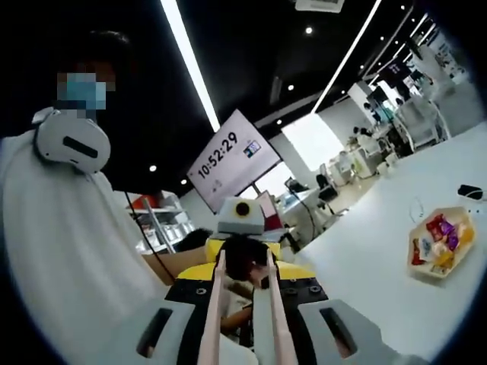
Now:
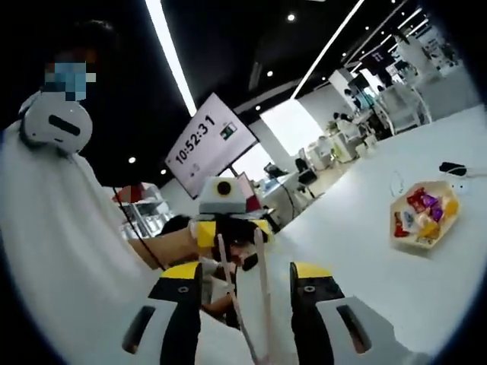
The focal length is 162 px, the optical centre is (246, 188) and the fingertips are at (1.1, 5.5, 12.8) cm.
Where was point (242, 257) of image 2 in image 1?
[259, 278]
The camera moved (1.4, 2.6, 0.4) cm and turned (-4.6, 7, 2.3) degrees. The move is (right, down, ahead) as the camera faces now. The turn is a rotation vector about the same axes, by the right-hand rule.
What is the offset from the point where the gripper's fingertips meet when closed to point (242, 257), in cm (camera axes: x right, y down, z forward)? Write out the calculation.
Same point in image 1: (259, 278)
Lens distortion: too large to triangulate
Depth ≈ 27.4 cm
Right of the camera ≈ -0.7 cm
Down from the camera ≈ 12.4 cm
Offset = (right, down, depth) - fingertips = (-0.7, 12.4, 27.4) - (1.1, 5.5, 12.8) = (-1.8, 6.9, 14.6) cm
Is that point where the fingertips would close? no
